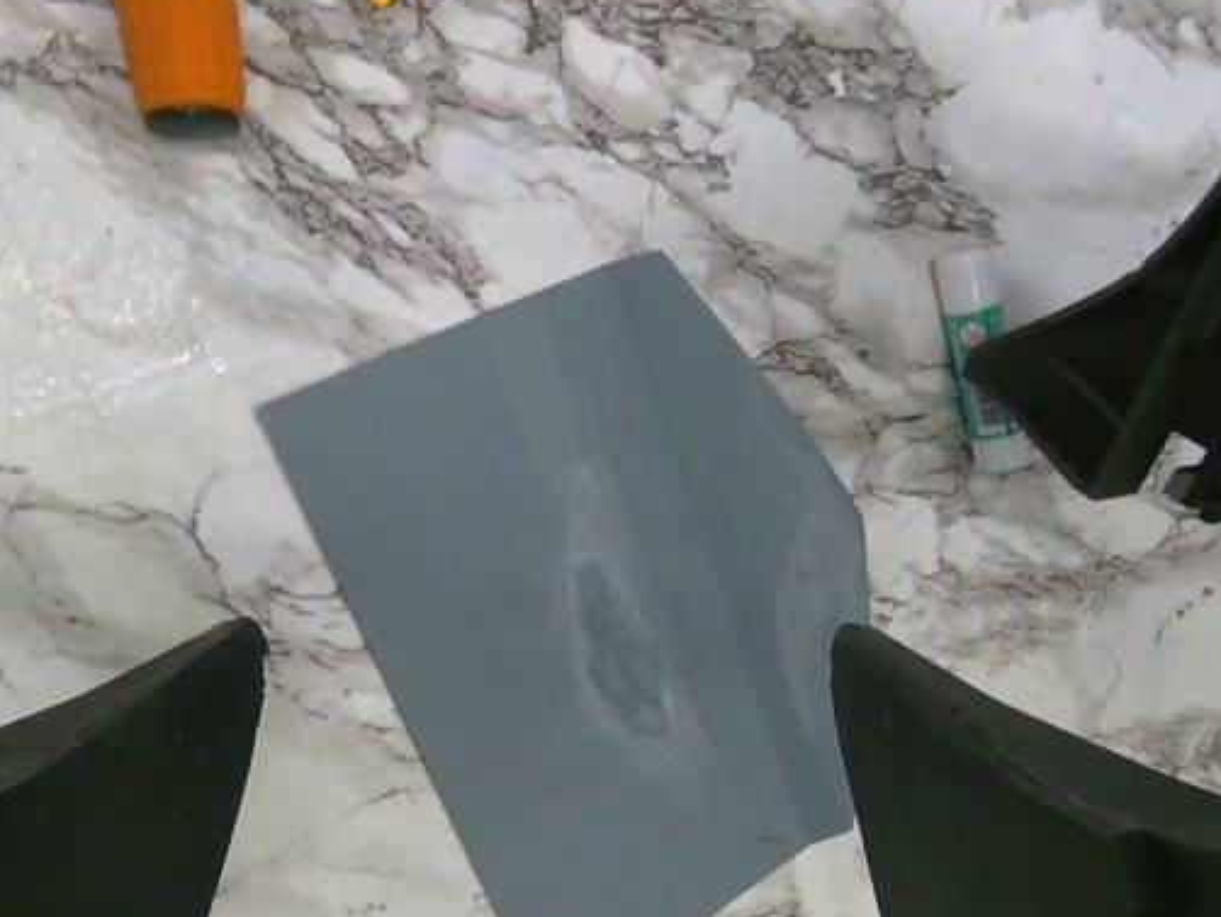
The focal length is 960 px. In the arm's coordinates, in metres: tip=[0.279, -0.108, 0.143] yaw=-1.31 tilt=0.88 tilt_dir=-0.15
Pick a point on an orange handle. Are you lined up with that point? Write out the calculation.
Orange handle: pixel (181, 30)
Going straight down, the gripper lands at: (357, 554)
Gap right in the image: about -0.044 m
Gap up in the image: about 0.122 m
Image right, in the arm's axes = (cos(yaw), sin(yaw)) = (cos(-1.31), sin(-1.31)) = (0.258, -0.966)
Image up, in the arm's axes = (-sin(yaw), cos(yaw)) = (0.966, 0.258)
Move = gap right * image right + gap up * image up = -0.044 * (0.258, -0.966) + 0.122 * (0.966, 0.258) = (0.106, 0.074) m
New position = tip + move = (0.279, -0.108) + (0.106, 0.074) = (0.385, -0.034) m
Distance to move = sqrt(0.106^2 + 0.074^2) = 0.129 m
Lined up (within 0.02 m)? 0.129 >= 0.02, so no
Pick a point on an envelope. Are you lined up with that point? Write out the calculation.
Envelope: pixel (560, 636)
Going straight down, the gripper lands at: (357, 554)
Gap right in the image: about 0.062 m
Gap up in the image: about -0.029 m
Image right, in the arm's axes = (cos(yaw), sin(yaw)) = (cos(-1.31), sin(-1.31)) = (0.258, -0.966)
Image up, in the arm's axes = (-sin(yaw), cos(yaw)) = (0.966, 0.258)
Move = gap right * image right + gap up * image up = 0.062 * (0.258, -0.966) + (-0.029) * (0.966, 0.258) = (-0.012, -0.067) m
New position = tip + move = (0.279, -0.108) + (-0.012, -0.067) = (0.267, -0.175) m
Distance to move = sqrt((-0.012)^2 + (-0.067)^2) = 0.068 m
Lined up (within 0.02 m)? 0.068 >= 0.02, so no
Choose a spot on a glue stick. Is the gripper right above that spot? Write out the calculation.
Glue stick: pixel (974, 300)
Going straight down, the gripper lands at: (357, 554)
Gap right in the image: about 0.228 m
Gap up in the image: about 0.084 m
Image right, in the arm's axes = (cos(yaw), sin(yaw)) = (cos(-1.31), sin(-1.31)) = (0.258, -0.966)
Image up, in the arm's axes = (-sin(yaw), cos(yaw)) = (0.966, 0.258)
Move = gap right * image right + gap up * image up = 0.228 * (0.258, -0.966) + 0.084 * (0.966, 0.258) = (0.140, -0.199) m
New position = tip + move = (0.279, -0.108) + (0.140, -0.199) = (0.419, -0.307) m
Distance to move = sqrt(0.140^2 + (-0.199)^2) = 0.243 m
Lined up (within 0.02 m)? 0.243 >= 0.02, so no
